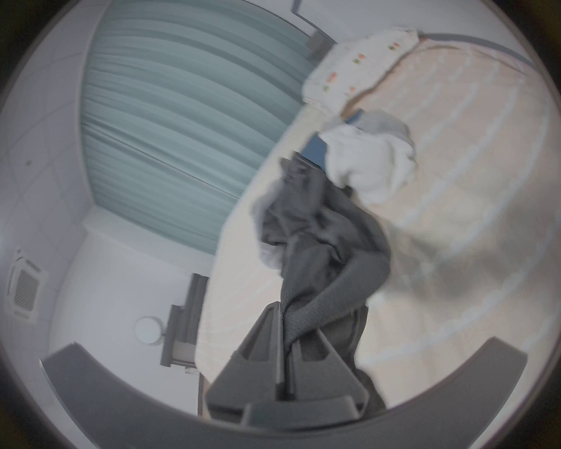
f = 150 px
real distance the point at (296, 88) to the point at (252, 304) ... 146.6cm
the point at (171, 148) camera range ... 125.9cm
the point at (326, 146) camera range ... 25.9cm
